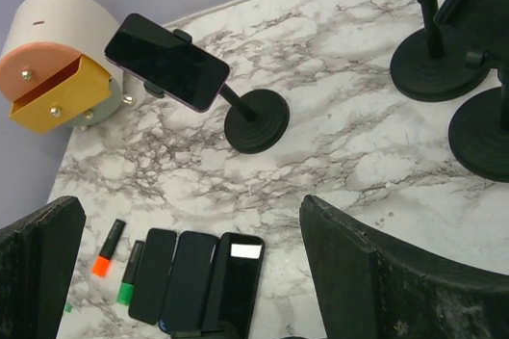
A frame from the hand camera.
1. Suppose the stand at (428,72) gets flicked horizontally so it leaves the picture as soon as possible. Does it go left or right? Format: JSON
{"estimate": "right"}
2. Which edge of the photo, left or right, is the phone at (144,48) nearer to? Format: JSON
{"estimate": "left"}
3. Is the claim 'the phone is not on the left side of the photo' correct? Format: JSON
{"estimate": "no"}
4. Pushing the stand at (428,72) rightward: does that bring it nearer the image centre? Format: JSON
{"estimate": "no"}
